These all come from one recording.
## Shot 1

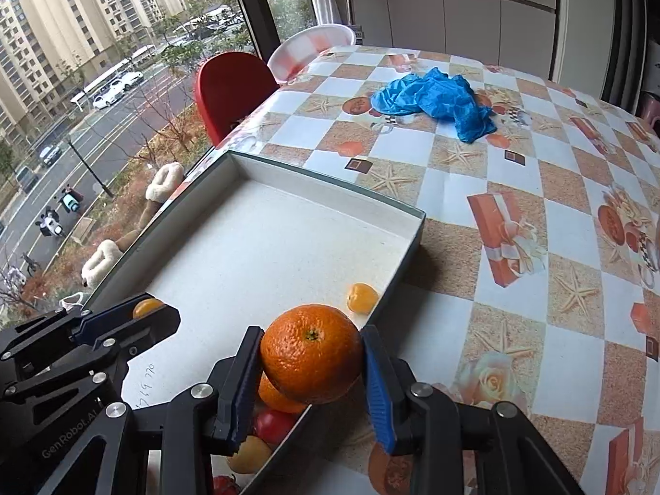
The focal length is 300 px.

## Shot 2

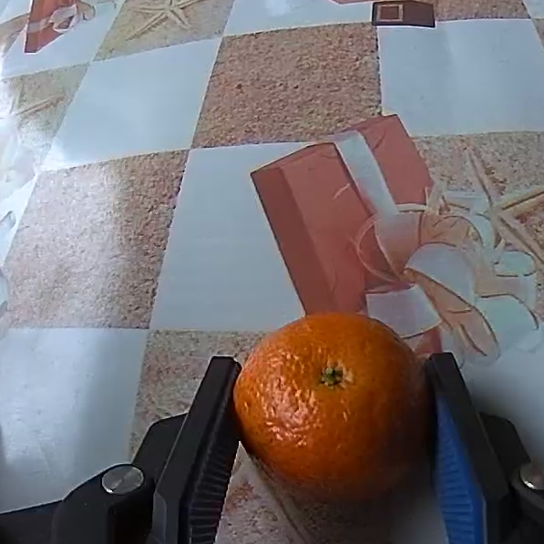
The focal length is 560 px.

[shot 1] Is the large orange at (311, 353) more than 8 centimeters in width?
no
